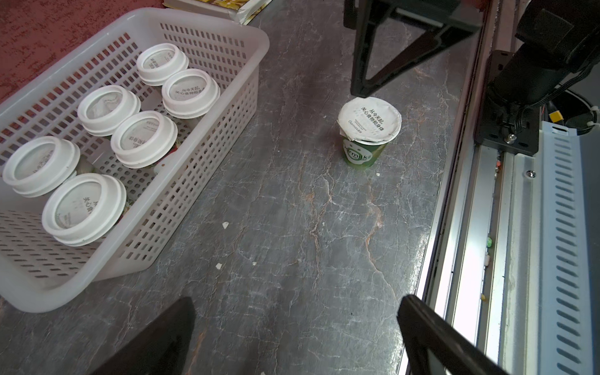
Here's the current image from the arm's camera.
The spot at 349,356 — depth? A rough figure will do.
The camera is 21 centimeters from the spot at 349,356.
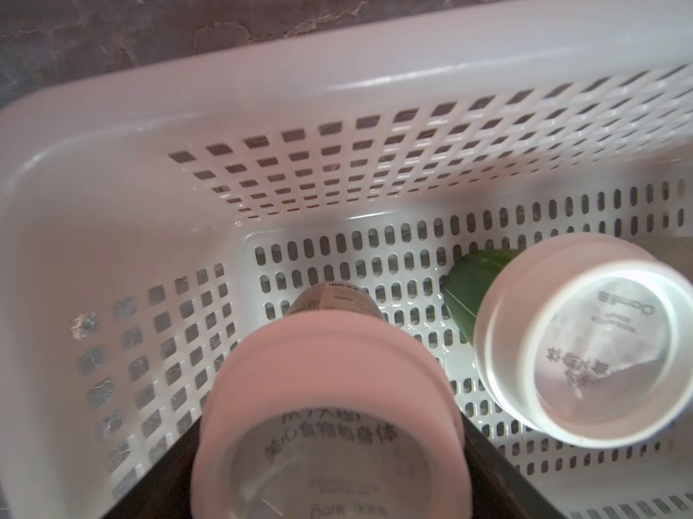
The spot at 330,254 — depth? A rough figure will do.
The camera is 17 centimeters from the spot at 330,254.
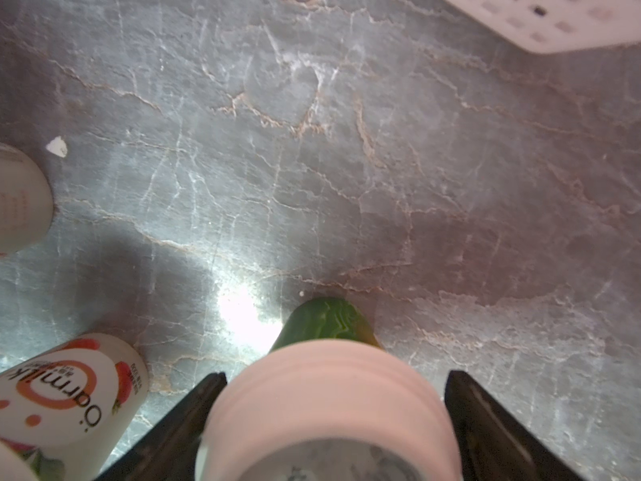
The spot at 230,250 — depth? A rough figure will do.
The camera is 13 centimeters from the spot at 230,250.
